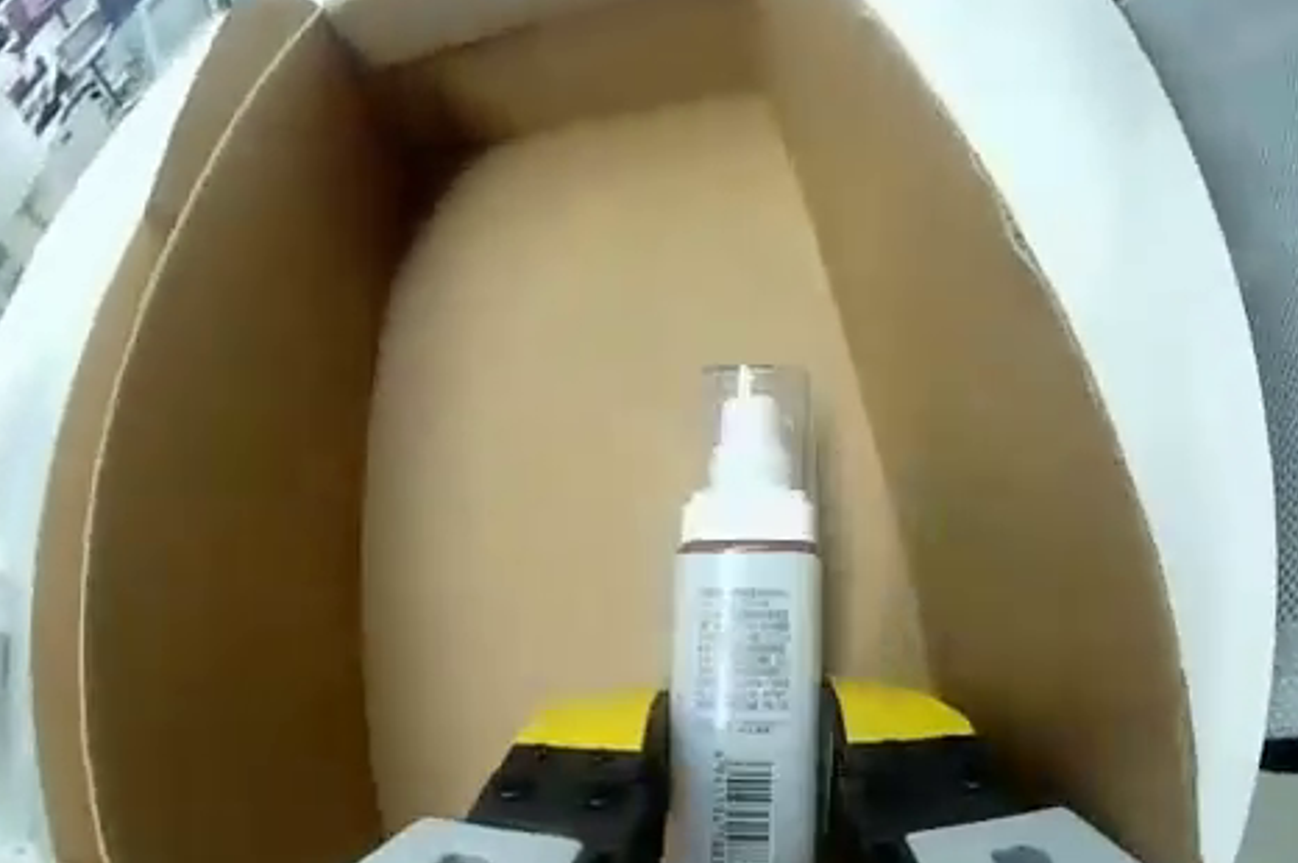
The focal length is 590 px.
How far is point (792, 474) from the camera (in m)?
0.126
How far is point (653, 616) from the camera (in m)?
0.131
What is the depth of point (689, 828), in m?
0.089
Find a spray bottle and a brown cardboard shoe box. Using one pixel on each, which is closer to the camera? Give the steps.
Spray bottle: at (747, 558), depth ≈ 11.3 cm
Brown cardboard shoe box: at (474, 201), depth ≈ 19.1 cm
Depths: 11.3 < 19.1
Answer: spray bottle
